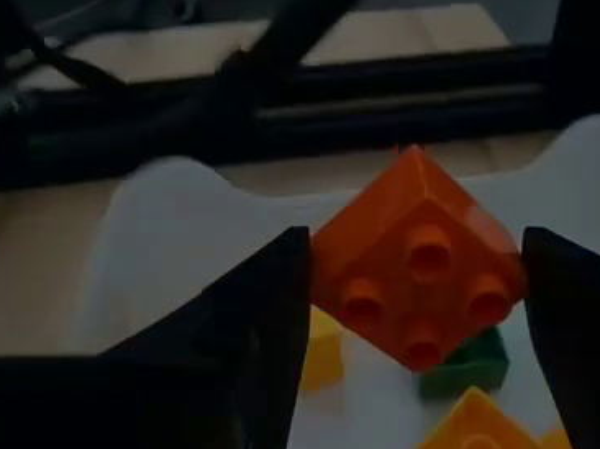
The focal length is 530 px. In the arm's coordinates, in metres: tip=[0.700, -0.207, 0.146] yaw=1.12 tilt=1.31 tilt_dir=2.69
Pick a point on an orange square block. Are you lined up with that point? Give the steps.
Orange square block: pixel (417, 272)
Where the gripper would land, going straight down: (425, 258)
Gap right in the picture: about -0.003 m
Gap up in the picture: about -0.012 m
Picture right, in the arm's axes = (cos(yaw), sin(yaw)) = (cos(1.12), sin(1.12)) = (0.436, 0.900)
Picture up, in the arm's axes = (-sin(yaw), cos(yaw)) = (-0.900, 0.436)
Move = gap right * picture right + gap up * picture up = -0.003 * (0.436, 0.900) + (-0.012) * (-0.900, 0.436) = (0.009, -0.008) m
Goal = tip + move = (0.700, -0.207) + (0.009, -0.008) = (0.709, -0.215) m
Length of the move = sqrt(0.009^2 + (-0.008)^2) = 0.012 m
Lined up (within 0.02 m)? 0.012 < 0.02, so yes
